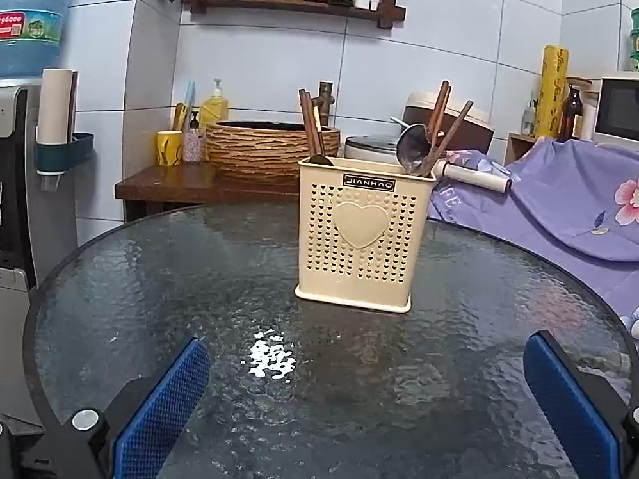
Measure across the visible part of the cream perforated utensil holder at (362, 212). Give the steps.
True size ≈ 13.1 cm
Opposite edges: (299, 224), (420, 242)
Size in the image = √((420 − 299)² + (242 − 224)²) = 122 px
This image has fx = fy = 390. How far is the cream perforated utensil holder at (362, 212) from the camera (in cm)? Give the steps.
Distance = focal length × true size / size in the image = 390 × 13.1 / 122 = 41.9 cm
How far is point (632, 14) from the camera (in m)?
0.957
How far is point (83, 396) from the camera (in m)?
0.226
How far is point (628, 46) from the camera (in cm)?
106.8
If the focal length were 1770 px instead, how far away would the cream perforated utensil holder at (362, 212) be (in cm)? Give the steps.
Distance = focal length × true size / size in the image = 1770 × 13.1 / 122 = 190.1 cm
